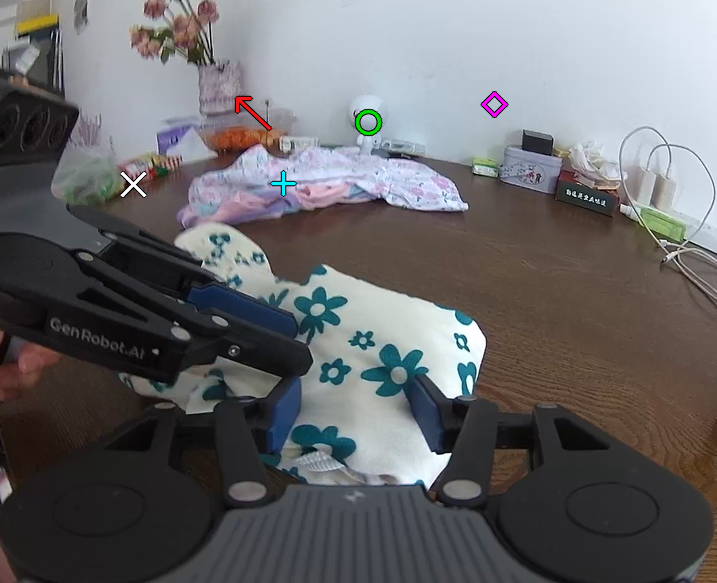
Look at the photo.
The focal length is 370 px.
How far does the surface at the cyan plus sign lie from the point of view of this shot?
The photo places the surface at the cyan plus sign at a depth of 44.2 cm.
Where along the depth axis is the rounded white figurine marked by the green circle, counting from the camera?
The camera depth at the rounded white figurine marked by the green circle is 66.8 cm.
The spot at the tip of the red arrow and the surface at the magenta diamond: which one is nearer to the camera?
In this photo, of the spot at the tip of the red arrow and the surface at the magenta diamond, the one closer to the camera is the surface at the magenta diamond.
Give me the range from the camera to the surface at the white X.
The surface at the white X sits 64.0 cm from the camera.
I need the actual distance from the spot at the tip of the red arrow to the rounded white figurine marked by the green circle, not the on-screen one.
Measured point to point, the spot at the tip of the red arrow and the rounded white figurine marked by the green circle are 48.0 cm apart.
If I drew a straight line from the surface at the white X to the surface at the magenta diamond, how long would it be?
A straight line from the surface at the white X to the surface at the magenta diamond would be 74.3 cm long.
